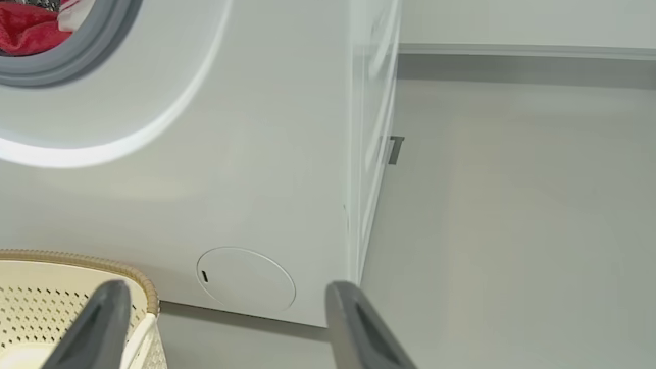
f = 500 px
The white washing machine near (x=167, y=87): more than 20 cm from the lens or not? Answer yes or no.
Yes.
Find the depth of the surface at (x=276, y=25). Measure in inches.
It's 12.2 in away.
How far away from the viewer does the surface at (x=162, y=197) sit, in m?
That's 0.394 m.
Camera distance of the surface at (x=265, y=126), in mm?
It's 345 mm away.
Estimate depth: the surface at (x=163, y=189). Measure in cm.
About 39.0 cm.
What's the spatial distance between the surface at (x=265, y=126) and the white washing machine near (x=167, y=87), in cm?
7.2 cm
